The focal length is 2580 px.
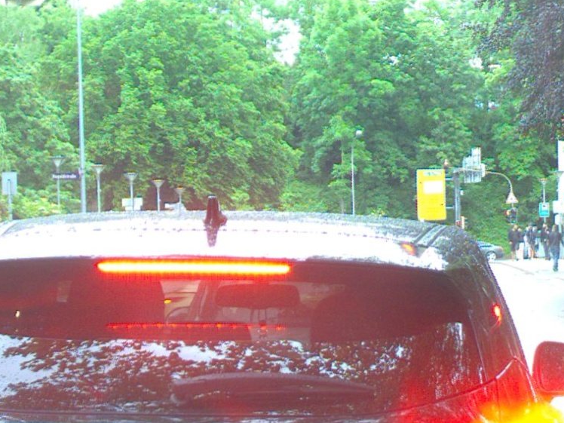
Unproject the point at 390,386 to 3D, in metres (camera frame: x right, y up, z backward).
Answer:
(0.22, -0.35, -5.23)

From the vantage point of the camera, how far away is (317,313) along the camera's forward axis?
512 cm

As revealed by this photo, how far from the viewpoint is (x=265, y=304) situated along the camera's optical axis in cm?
524

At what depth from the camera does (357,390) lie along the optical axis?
5.16m

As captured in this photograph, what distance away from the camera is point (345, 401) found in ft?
17.3

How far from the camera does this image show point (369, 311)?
5.28m

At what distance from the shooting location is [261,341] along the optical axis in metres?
5.18

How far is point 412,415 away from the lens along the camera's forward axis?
16.8 feet

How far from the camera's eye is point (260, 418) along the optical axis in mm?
5187

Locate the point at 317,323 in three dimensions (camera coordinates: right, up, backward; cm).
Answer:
(7, -22, -509)

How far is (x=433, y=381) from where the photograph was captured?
5.14 m

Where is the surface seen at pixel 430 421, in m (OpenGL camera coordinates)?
(0.30, -0.41, -5.11)
